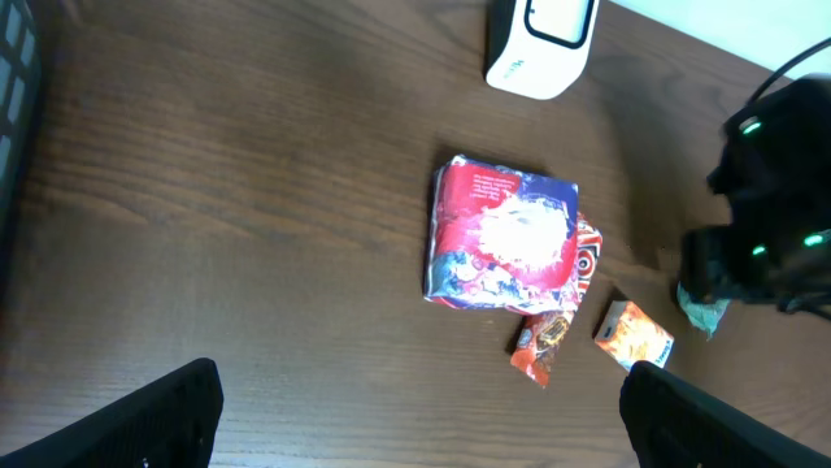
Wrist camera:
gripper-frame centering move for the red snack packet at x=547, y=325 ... Right: 12 centimeters / down: 17 centimeters.
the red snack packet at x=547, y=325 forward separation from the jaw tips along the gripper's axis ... 24 centimeters.
